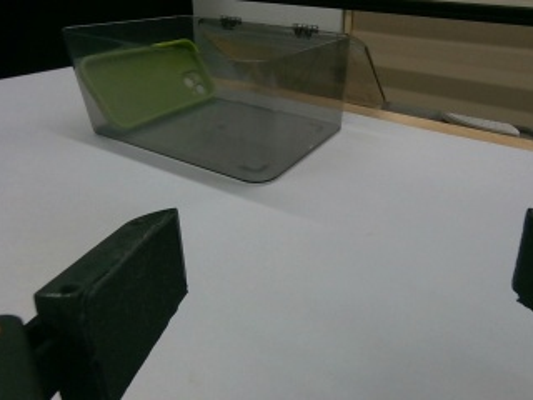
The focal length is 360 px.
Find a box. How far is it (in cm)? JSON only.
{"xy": [239, 142], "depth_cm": 27.8}
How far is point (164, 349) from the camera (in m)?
0.17
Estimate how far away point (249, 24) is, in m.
0.42
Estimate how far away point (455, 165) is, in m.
0.34
